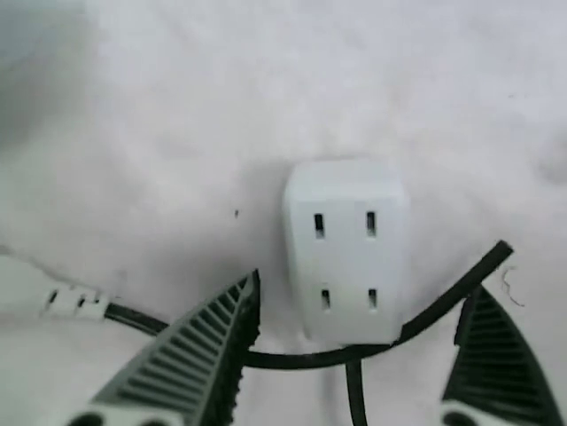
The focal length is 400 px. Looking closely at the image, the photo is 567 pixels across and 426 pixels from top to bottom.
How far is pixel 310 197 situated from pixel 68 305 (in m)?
0.093

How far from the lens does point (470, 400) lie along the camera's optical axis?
0.265 feet

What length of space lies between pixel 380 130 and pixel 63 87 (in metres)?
0.087

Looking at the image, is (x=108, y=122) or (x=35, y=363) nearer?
(x=108, y=122)

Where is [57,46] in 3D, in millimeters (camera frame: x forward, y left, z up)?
(103, 58, 43)

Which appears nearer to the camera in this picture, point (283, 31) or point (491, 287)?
point (283, 31)

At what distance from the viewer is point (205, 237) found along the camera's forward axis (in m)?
0.126

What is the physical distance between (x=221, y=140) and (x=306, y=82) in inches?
1.12

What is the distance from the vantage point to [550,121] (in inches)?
4.36

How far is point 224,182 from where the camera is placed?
0.118 metres

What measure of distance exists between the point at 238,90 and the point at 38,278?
3.58 inches

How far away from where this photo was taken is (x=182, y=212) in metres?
0.123

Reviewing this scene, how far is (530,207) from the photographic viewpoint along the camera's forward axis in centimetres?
12.2

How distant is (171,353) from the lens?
93mm

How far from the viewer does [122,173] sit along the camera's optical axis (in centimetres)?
11.7

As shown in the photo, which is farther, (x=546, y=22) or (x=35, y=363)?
(x=35, y=363)

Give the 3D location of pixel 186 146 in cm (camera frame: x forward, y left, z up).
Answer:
(11.4, 2.8, 1.9)

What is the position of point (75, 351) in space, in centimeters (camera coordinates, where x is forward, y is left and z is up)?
(14.7, 7.6, -4.9)

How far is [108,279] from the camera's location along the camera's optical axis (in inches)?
5.24

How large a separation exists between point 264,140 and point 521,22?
0.072 m
